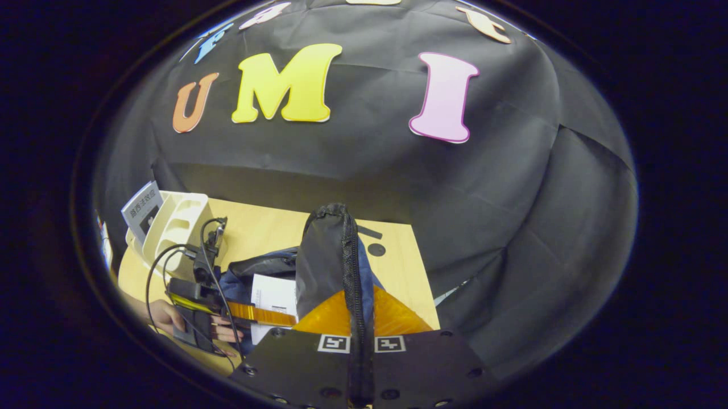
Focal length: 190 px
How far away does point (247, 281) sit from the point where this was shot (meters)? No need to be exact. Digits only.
0.35

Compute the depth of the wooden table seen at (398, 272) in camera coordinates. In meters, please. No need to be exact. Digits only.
0.50

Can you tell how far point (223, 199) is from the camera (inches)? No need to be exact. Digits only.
26

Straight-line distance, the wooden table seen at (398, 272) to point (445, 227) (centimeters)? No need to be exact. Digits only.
27

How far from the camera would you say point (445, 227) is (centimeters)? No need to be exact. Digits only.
62

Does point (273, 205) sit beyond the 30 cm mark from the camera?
yes

